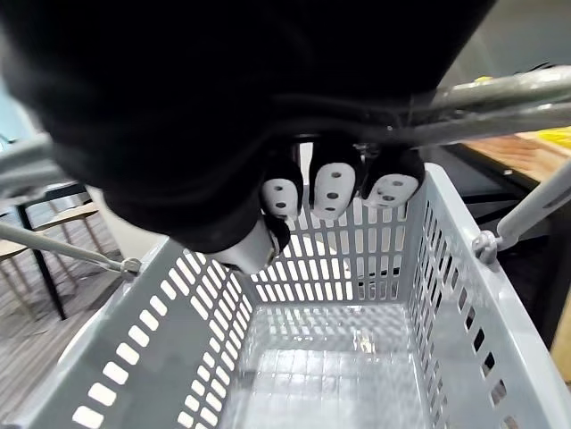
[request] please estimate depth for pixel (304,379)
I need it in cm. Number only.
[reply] 30.3
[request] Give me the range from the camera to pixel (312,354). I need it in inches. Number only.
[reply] 12.5
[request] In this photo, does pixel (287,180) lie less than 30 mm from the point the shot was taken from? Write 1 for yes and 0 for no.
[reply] 0
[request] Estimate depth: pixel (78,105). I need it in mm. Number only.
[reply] 47
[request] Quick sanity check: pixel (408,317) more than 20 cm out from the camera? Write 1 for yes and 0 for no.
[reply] 1
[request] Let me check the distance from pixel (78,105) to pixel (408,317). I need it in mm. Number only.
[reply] 347
